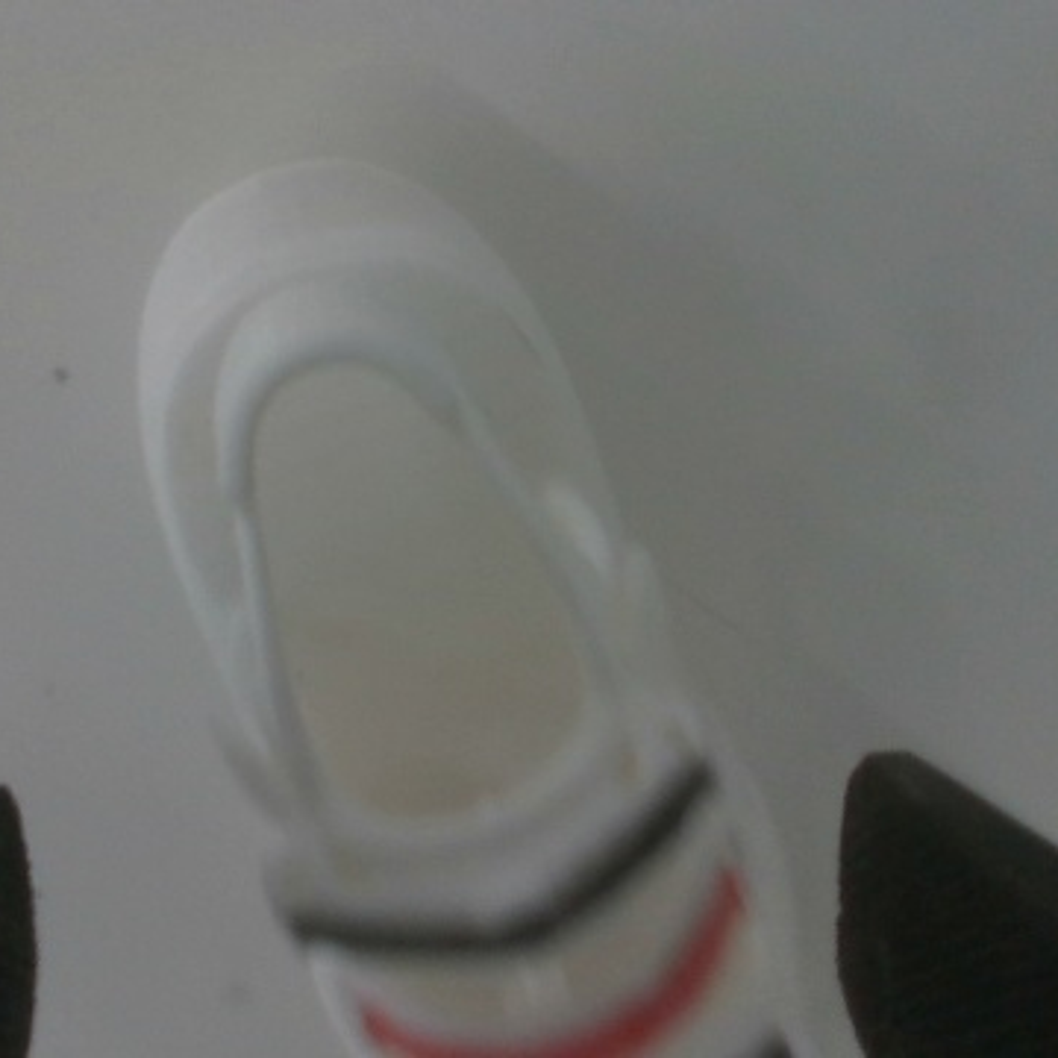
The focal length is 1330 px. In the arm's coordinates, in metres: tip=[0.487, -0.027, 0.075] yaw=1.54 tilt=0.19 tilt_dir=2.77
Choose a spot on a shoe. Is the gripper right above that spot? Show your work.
Shoe: at (409, 589)
Spot straight below the gripper: (426, 688)
Error right in the image ~ -0.002 m
Error up in the image ~ 0.012 m
Image right, in the arm's axes = (cos(yaw), sin(yaw)) = (cos(1.54), sin(1.54)) = (0.031, 1.000)
Image up, in the arm's axes = (-sin(yaw), cos(yaw)) = (-1.000, 0.031)
Move = error right * image right + error up * image up = -0.002 * (0.031, 1.000) + 0.012 * (-1.000, 0.031) = (-0.012, -0.002) m
Target = tip + move = (0.487, -0.027) + (-0.012, -0.002) = (0.475, -0.029) m
Distance to move = sqrt((-0.012)**2 + (-0.002)**2) = 0.012 m
Lined up (within 0.02 m)? 0.012 < 0.02, so yes
